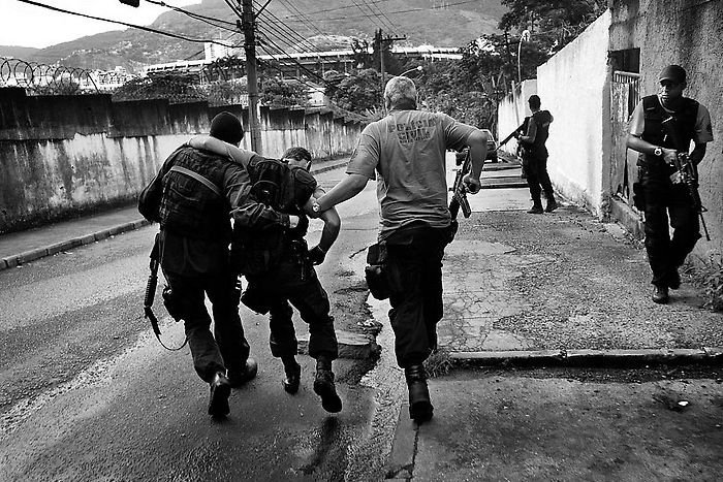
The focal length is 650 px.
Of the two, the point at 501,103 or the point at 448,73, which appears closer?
the point at 501,103

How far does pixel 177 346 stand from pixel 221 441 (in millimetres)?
1927

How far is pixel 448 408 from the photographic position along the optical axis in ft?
12.2

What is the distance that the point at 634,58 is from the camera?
8.82m

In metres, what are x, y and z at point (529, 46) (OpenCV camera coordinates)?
(7.48, -8.65, 28.80)

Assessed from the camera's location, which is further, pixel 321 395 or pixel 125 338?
pixel 125 338

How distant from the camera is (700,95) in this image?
19.4 ft

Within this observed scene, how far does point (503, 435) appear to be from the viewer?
11.0 feet

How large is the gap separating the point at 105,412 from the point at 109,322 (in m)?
2.20

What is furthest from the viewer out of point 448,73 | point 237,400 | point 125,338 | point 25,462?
point 448,73

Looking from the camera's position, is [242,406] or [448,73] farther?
[448,73]

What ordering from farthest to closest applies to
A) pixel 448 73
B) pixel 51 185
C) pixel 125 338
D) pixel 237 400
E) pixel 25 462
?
pixel 448 73
pixel 51 185
pixel 125 338
pixel 237 400
pixel 25 462

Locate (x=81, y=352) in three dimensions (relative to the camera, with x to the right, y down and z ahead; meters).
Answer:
(-2.28, 0.91, 5.26)

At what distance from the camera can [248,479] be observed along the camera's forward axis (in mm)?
3176

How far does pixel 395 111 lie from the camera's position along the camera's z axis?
12.6ft

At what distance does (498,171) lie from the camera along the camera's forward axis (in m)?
20.6

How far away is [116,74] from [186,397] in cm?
1496

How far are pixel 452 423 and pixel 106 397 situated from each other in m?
2.32

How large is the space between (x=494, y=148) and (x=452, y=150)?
1957 cm

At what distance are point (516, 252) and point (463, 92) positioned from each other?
34862mm

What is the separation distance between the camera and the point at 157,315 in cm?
620

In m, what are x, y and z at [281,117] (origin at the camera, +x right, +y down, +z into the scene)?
(-3.39, -5.25, 27.36)

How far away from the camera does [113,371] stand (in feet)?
15.7
